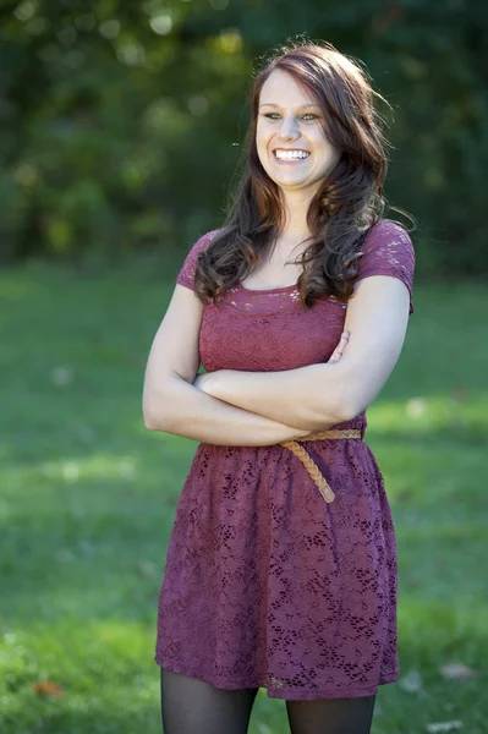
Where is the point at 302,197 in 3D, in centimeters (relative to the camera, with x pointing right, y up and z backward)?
(14, 41, -583)

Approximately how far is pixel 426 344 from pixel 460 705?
51.4 feet

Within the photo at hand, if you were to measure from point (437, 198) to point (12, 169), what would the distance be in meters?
7.05

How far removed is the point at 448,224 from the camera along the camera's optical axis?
3523 cm

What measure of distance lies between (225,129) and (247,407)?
3111 centimetres

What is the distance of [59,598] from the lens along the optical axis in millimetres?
10213

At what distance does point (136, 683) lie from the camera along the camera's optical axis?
8569 millimetres

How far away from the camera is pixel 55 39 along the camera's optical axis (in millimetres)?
37580

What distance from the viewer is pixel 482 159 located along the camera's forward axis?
3452 cm

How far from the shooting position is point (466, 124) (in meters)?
35.9

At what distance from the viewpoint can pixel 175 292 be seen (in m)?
5.97

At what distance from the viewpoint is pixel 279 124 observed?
570 cm

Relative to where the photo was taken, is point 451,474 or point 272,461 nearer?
point 272,461

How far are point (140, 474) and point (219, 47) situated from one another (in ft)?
79.0

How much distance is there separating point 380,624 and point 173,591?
521 mm

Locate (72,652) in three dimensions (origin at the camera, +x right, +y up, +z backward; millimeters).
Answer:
(-636, -1060, -8986)

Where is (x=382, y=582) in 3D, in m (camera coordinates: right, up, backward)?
(0.31, -0.49, -5.49)

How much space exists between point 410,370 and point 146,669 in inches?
489

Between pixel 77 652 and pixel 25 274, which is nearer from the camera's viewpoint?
pixel 77 652

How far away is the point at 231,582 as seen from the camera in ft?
18.0

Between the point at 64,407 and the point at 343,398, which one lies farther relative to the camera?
the point at 64,407

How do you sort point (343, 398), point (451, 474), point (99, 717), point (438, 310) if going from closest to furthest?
point (343, 398) < point (99, 717) < point (451, 474) < point (438, 310)

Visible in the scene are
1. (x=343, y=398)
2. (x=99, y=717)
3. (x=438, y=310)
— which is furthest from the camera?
(x=438, y=310)
